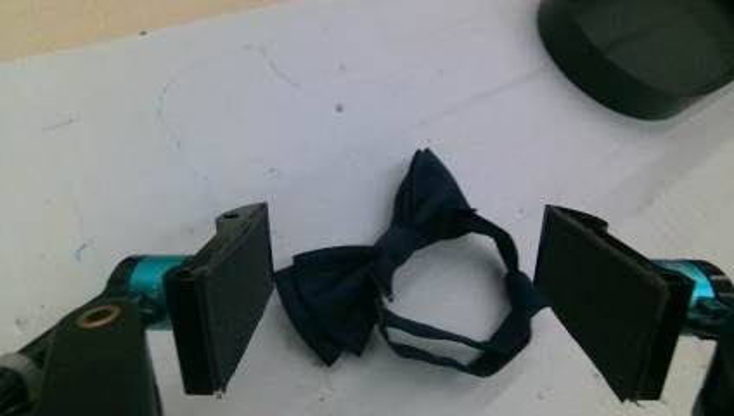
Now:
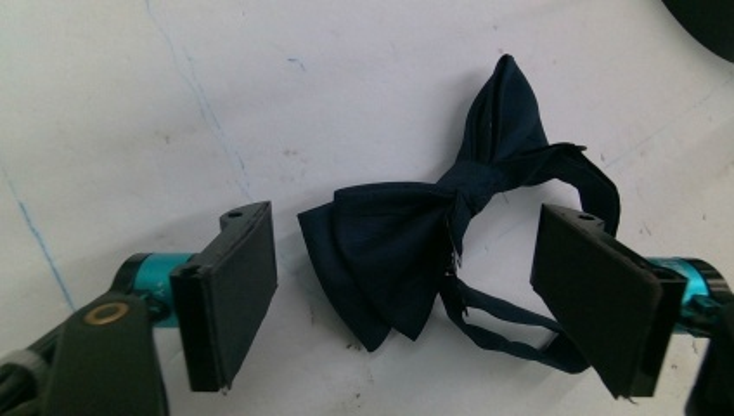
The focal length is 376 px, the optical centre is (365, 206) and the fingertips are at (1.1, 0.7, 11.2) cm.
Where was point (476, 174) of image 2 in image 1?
[398, 235]
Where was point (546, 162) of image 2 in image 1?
[450, 222]
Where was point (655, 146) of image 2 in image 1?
[570, 196]
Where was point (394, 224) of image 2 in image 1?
[338, 275]
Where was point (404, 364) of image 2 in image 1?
[356, 377]
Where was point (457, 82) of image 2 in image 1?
[393, 169]
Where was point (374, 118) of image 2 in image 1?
[330, 203]
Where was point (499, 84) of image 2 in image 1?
[412, 171]
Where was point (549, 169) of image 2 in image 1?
[460, 226]
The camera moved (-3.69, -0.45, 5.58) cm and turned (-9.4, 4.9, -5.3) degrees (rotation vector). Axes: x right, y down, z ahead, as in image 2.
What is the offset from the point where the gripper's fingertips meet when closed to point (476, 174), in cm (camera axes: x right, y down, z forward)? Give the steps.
Match in image 1: (398, 235)
Lens distortion: small
Without the rotation = (398, 235) rotated by (9.4, -4.9, 5.3) degrees = (366, 175)
Parallax in x = 366 − 476 = -110 px
Pixels from centre = 366 − 365 = 1 px
Depth = (focal length × move right − pixels from centre × move ahead) / parallax = (376 × (-3.69) − 1 × 5.58) / (-110) = (-1387.44 − 5.58) / (-110) = -1393.02 / (-110) = 12.7 cm
Right of the camera = (x − centre x) × depth / focal length = (476 − 365) × 12.7 / 376 = 3.7 cm
Down from the camera = (y − centre y) × depth / focal length = (174 − 206) × 12.7 / 376 = -1.1 cm
Offset = (right, down, depth) − fingertips = (3.7, -1.1, 12.7) − (1.1, 0.7, 11.2) = (2.6, -1.8, 1.5) cm
Is that point where the fingertips would close? no
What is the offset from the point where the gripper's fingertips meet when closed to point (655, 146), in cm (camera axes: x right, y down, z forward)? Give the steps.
Match in image 1: (570, 196)
Lens distortion: small
Without the rotation = (570, 196) rotated by (9.4, -4.9, 5.3) degrees = (535, 152)
Parallax in x = 535 − 655 = -120 px
Pixels from centre = 535 − 365 = 170 px
Depth = (focal length × move right − pixels from centre × move ahead) / parallax = (376 × (-3.69) − 170 × 5.58) / (-120) = (-1387.44 − 948.6) / (-120) = -2336.04 / (-120) = 19.5 cm
Right of the camera ≈ 15.2 cm
Down from the camera ≈ -3.2 cm
Offset = (right, down, depth) − fingertips = (15.2, -3.2, 19.5) − (1.1, 0.7, 11.2) = (14.1, -3.9, 8.3) cm
Is that point where the fingertips would close? no
